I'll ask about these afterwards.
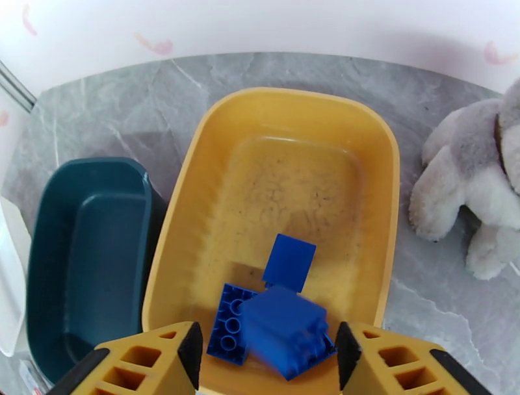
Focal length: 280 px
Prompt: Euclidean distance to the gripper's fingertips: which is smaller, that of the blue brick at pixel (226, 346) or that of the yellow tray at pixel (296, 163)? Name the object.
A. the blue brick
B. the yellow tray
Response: A. the blue brick

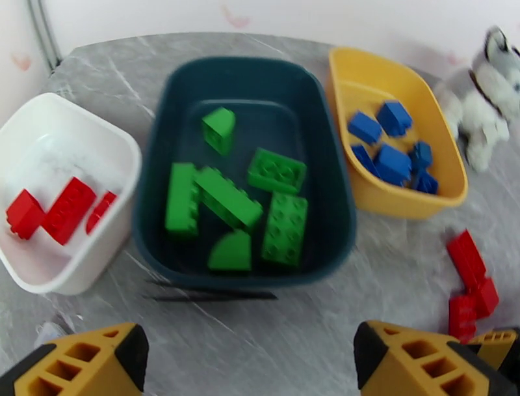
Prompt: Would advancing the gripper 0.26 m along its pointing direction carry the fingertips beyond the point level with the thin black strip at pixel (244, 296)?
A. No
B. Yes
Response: B. Yes

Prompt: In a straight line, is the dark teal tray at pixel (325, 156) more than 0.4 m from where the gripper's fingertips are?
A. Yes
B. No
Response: B. No

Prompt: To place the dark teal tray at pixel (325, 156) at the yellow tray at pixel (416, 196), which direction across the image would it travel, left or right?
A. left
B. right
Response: B. right

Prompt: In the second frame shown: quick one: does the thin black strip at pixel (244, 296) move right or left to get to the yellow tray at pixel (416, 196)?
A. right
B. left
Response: A. right

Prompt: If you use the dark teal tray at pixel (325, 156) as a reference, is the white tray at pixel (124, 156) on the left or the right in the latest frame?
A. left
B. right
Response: A. left

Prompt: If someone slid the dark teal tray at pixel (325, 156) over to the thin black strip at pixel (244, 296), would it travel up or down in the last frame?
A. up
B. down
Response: B. down

